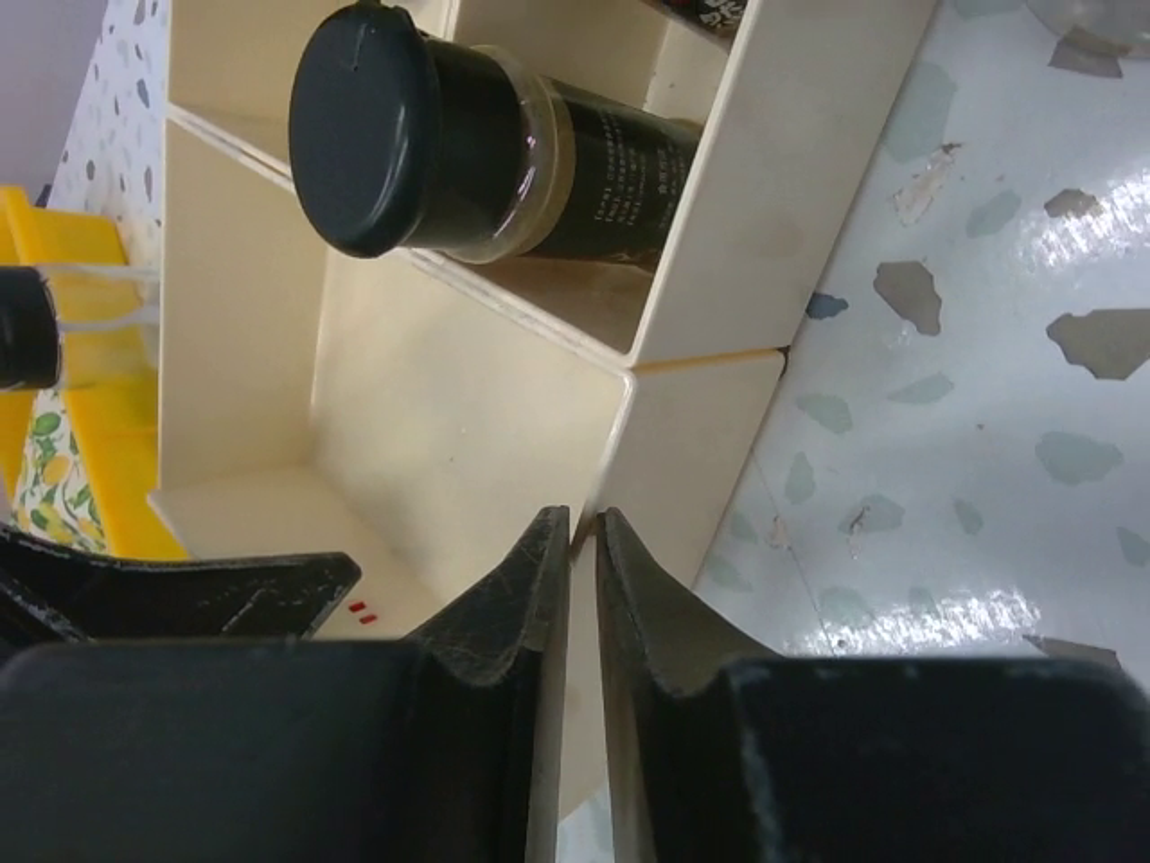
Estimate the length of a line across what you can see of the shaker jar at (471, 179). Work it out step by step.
Actual size: about 3.5 cm
Edges: (445, 252), (516, 61)
Size in the image = sqrt((516 - 445)^2 + (252 - 61)^2) = 204 px
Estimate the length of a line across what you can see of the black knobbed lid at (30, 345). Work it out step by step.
Actual size: about 5.8 cm
Edges: (30, 268), (30, 389)
Size in the image = 389 - 268 = 121 px
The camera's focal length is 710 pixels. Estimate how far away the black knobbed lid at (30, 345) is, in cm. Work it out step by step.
Distance from the camera = focal length * actual size / size in the image = 710 * 5.8 / 121 = 34.0 cm
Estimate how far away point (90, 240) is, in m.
0.480
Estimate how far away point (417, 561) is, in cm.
31.0
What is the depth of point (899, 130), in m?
0.163
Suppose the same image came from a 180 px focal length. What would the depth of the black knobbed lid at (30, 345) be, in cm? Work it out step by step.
Distance from the camera = focal length * actual size / size in the image = 180 * 5.8 / 121 = 8.6 cm
